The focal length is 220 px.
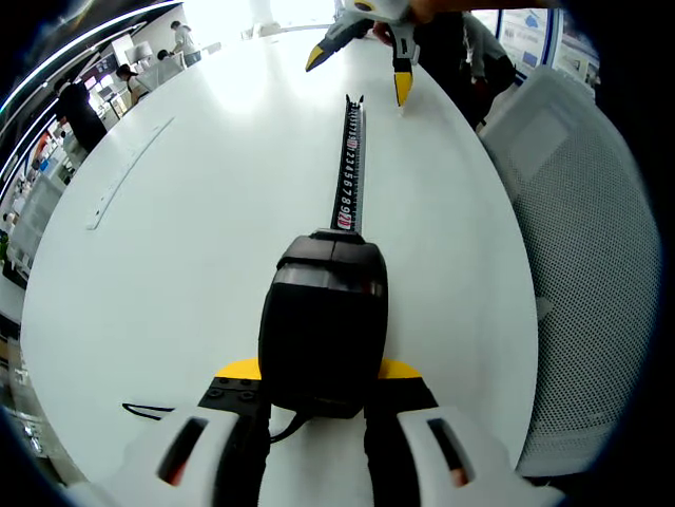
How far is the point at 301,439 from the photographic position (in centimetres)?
11.0

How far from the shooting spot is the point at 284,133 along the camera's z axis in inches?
9.61

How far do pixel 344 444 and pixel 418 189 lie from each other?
22.0 centimetres

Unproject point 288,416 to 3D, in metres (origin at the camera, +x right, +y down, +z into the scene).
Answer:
(-0.025, 0.104, 0.117)

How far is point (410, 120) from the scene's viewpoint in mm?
253

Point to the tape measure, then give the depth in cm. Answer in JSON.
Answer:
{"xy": [322, 318], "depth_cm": 6.6}

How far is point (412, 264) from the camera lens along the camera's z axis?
6.35 inches

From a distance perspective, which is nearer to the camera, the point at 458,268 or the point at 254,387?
the point at 254,387

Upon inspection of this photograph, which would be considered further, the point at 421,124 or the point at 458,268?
the point at 421,124

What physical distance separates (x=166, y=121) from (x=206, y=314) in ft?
1.54

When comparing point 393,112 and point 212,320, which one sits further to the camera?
point 393,112

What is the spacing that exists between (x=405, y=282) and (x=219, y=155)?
0.25 meters

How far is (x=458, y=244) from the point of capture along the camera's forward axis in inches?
6.57

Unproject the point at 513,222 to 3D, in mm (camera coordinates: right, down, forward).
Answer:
(202, -37, 175)

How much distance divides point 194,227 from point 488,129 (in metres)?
0.41

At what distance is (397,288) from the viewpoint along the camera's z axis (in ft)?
0.50

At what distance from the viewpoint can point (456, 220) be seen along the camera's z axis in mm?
178

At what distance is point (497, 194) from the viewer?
19.2 cm
